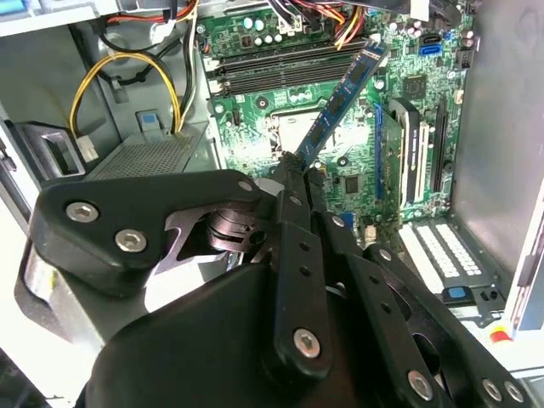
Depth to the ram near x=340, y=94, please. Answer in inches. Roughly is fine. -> 6
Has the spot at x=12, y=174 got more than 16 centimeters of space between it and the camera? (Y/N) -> Y
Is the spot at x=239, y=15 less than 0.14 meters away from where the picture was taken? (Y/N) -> N
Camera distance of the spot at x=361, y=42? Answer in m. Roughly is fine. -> 0.29
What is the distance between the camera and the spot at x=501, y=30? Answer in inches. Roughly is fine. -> 10
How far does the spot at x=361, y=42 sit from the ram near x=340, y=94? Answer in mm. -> 166
